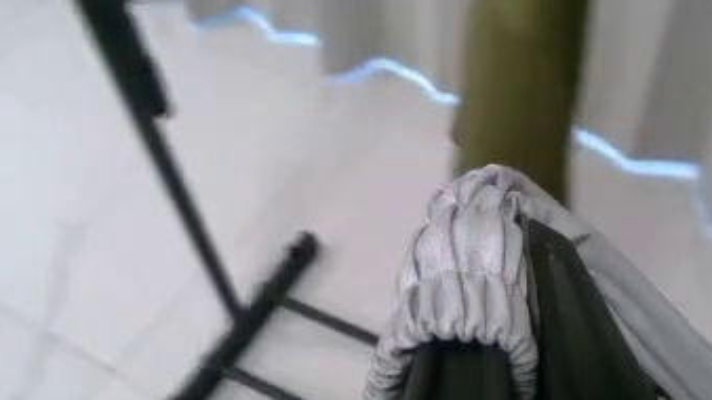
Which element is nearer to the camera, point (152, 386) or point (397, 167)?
point (152, 386)

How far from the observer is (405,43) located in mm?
1422

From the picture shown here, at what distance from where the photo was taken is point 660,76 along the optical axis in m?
1.10

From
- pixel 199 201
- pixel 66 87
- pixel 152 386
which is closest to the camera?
pixel 152 386

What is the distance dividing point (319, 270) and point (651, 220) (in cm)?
59.2

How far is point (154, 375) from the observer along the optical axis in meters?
1.07

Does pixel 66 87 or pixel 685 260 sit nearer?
pixel 685 260

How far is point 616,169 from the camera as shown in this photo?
1.25 meters

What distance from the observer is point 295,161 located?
1.35 meters

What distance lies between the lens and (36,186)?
1375 mm

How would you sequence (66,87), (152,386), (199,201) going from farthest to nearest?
(66,87)
(199,201)
(152,386)

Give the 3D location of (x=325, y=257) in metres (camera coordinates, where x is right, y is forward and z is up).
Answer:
(-0.048, 1.184, -0.099)

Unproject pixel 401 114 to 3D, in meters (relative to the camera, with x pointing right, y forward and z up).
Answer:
(0.096, 1.403, 0.171)

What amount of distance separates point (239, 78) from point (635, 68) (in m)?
0.82

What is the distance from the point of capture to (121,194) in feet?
4.38

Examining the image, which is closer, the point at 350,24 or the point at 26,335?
the point at 26,335

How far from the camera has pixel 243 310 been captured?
1.07m

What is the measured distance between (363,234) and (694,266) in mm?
571

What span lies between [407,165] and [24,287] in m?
0.69

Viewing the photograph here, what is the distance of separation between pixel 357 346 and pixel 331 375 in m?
0.06

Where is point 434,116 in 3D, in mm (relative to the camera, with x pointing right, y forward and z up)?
(163, 1394, 167)

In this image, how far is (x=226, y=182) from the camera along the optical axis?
1326 millimetres

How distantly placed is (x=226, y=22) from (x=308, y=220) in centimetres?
63.7
